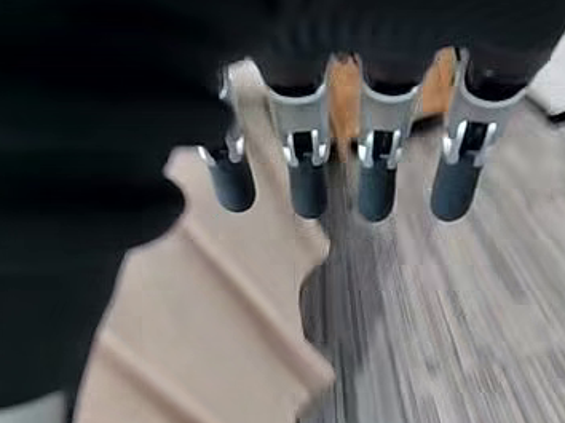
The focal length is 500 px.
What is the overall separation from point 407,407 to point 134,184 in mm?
732

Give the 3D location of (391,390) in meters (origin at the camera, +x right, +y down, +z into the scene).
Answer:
(0.170, 0.277, 0.742)

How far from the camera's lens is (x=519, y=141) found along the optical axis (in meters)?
1.202

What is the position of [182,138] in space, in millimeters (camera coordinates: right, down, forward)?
(-12, -9, 66)

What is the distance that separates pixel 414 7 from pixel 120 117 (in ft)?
0.133

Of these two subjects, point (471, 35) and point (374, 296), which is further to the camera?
point (374, 296)

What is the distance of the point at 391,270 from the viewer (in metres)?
0.979

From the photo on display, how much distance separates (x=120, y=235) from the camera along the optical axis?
65 mm

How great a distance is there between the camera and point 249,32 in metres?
0.065

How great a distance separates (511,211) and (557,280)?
223 mm

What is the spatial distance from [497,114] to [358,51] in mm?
56

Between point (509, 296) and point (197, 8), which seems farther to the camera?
point (509, 296)

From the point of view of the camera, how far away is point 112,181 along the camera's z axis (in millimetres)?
63

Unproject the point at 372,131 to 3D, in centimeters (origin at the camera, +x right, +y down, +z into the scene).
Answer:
(2.8, -2.4, 15.9)

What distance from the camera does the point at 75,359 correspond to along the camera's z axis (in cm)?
6.7

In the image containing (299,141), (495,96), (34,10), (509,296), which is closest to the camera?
(34,10)

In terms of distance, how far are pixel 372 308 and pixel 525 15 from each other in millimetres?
873

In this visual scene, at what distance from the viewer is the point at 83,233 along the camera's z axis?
0.202ft

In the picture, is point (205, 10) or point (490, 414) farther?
point (490, 414)

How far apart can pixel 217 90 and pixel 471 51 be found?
47mm

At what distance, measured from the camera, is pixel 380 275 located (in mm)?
982

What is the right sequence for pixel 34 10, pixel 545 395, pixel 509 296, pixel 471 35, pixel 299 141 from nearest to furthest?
pixel 34 10 < pixel 471 35 < pixel 299 141 < pixel 545 395 < pixel 509 296

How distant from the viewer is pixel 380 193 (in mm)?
181
